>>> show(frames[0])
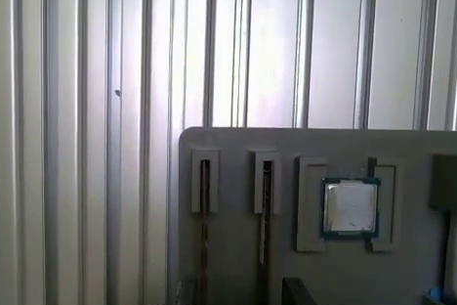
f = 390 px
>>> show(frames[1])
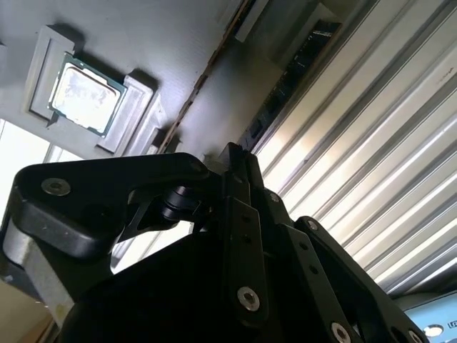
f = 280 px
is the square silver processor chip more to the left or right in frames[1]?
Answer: left
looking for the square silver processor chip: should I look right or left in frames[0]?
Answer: right
